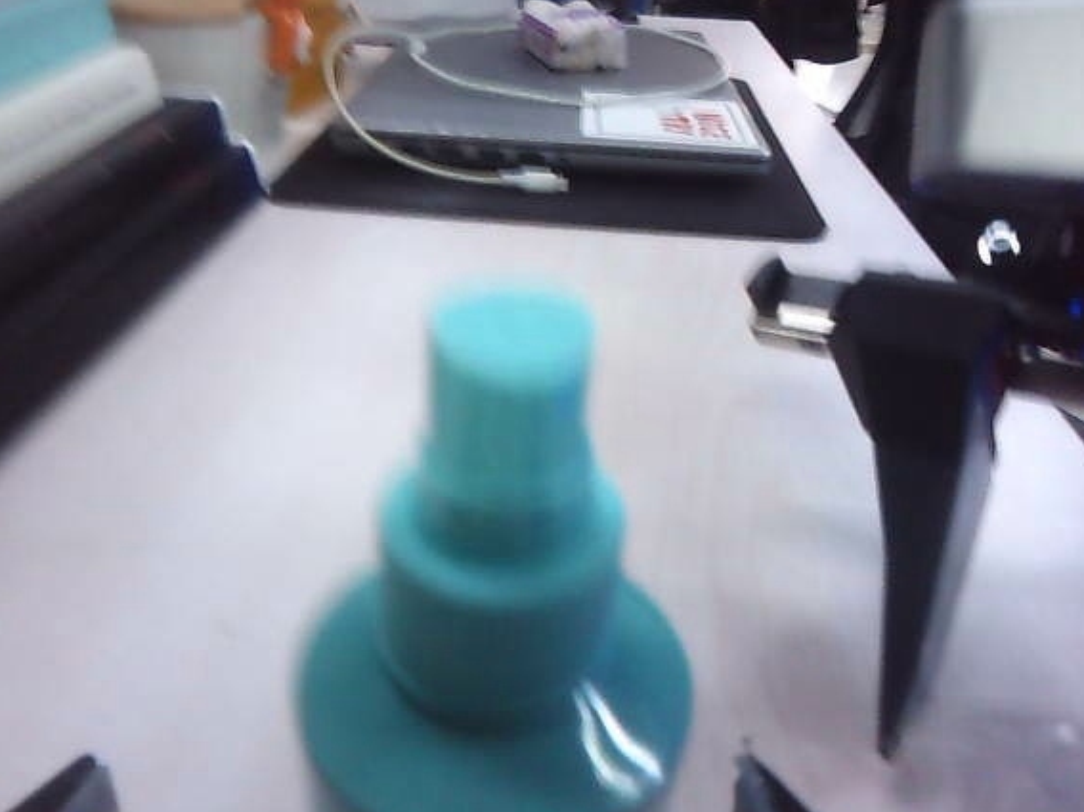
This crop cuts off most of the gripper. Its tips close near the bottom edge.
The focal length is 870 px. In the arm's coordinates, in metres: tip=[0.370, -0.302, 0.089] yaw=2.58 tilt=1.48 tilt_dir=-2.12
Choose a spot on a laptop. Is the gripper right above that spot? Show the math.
Laptop: pixel (431, 119)
Going straight down, the gripper lands at: (414, 785)
Offset right in the picture ≈ -0.035 m
Offset up in the picture ≈ 0.415 m
Picture right, in the arm's axes = (cos(yaw), sin(yaw)) = (cos(2.58), sin(2.58)) = (-0.846, 0.533)
Picture up, in the arm's axes = (-sin(yaw), cos(yaw)) = (-0.533, -0.846)
Move = offset right * picture right + offset up * picture up = -0.035 * (-0.846, 0.533) + 0.415 * (-0.533, -0.846) = (-0.192, -0.370) m
New position = tip + move = (0.370, -0.302) + (-0.192, -0.370) = (0.178, -0.672) m
Distance to move = sqrt((-0.192)^2 + (-0.370)^2) = 0.417 m
Lined up (within 0.02 m)? 0.417 >= 0.02, so no
